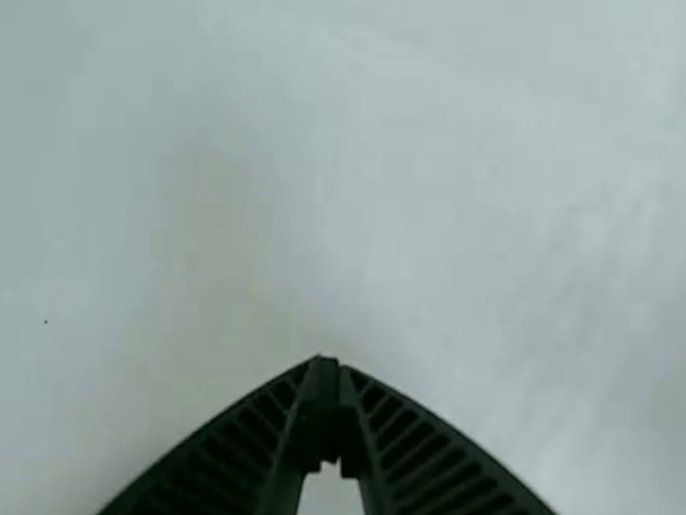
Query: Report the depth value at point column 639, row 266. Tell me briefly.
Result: 0.171 metres or so.
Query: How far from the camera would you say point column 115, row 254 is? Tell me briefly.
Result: That's 0.208 metres.
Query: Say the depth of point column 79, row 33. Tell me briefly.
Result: That's 0.254 metres.
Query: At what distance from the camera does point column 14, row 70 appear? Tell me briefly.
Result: Roughly 0.253 metres from the viewpoint.
